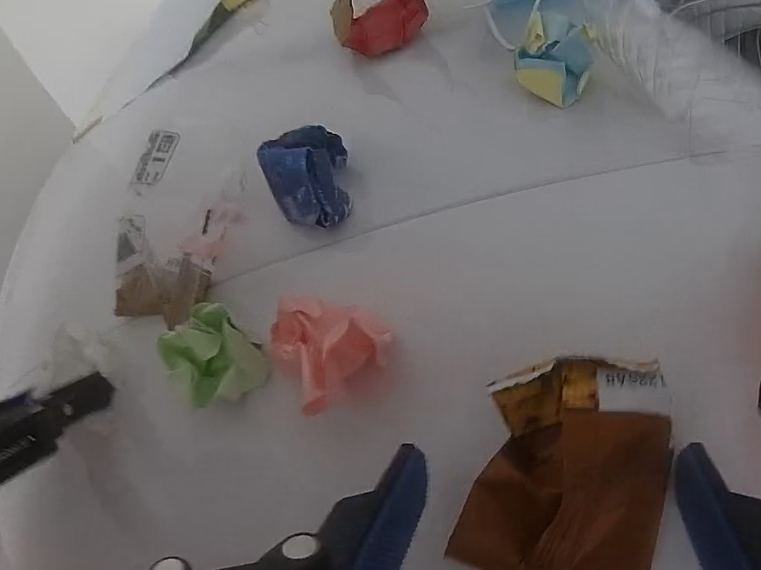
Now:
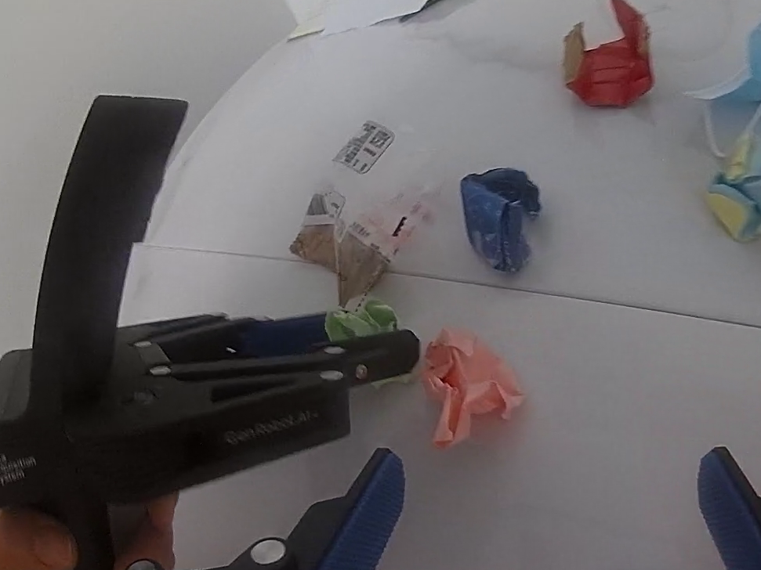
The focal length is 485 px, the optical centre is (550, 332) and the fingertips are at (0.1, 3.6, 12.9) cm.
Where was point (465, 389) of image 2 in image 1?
[321, 342]
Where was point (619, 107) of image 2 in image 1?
[401, 48]
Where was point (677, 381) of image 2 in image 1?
[554, 247]
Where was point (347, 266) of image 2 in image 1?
[166, 288]
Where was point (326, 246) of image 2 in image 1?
[144, 287]
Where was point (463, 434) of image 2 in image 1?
[335, 390]
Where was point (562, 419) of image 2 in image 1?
[443, 337]
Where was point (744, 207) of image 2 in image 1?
[556, 72]
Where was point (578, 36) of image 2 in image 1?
out of view
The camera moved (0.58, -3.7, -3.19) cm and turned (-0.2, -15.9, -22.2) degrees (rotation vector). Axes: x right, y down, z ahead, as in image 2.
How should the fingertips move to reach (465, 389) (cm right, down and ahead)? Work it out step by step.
In image 1: (321, 342)
Lens distortion: significant, but it mostly cancels in the depth
Corrected for the turn = (321, 342) rotated by (0.2, 15.9, 22.2) degrees = (479, 284)
Parallax in y = 284 - 389 = -105 px
Pixels from centre = 284 - 332 = -48 px
Depth = (focal length * move down - pixels from centre * move ahead) / parallax = (485 * (-3.7) - (-48) * (-3.19)) / (-105) = (-1794.5 - 153.12) / (-105) = -1947.62 / (-105) = 18.5 cm
Right of the camera = (x - centre x) * depth / focal length = (465 - 550) * 18.5 / 485 = -3.2 cm
Down from the camera = (y - centre y) * depth / focal length = (389 - 332) * 18.5 / 485 = 2.2 cm
From the fingertips = (right, down, depth) - fingertips = (-3.2, 2.2, 18.5) - (0.1, 3.6, 12.9) = (-3.3, -1.4, 5.6) cm
Is that point where the fingertips would close? no
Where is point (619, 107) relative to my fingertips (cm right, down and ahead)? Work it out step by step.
In image 1: (401, 48)
Lens distortion: too large to triangulate
Depth ≈ 28.7 cm
Right of the camera ≈ 4.5 cm
Down from the camera ≈ -14.6 cm
From the fingertips = (right, down, depth) - fingertips = (4.5, -14.6, 28.7) - (0.1, 3.6, 12.9) = (4.4, -18.2, 15.8) cm
Is that point where the fingertips would close? no
